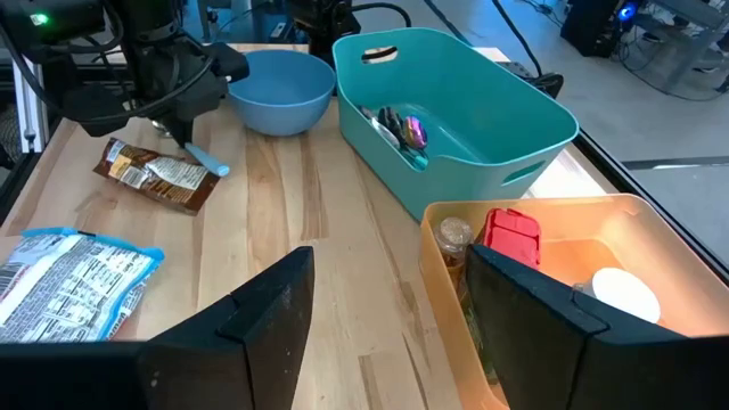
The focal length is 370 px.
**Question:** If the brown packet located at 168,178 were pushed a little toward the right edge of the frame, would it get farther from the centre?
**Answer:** no

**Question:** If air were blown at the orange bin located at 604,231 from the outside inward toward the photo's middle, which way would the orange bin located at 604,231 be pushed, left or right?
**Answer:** left

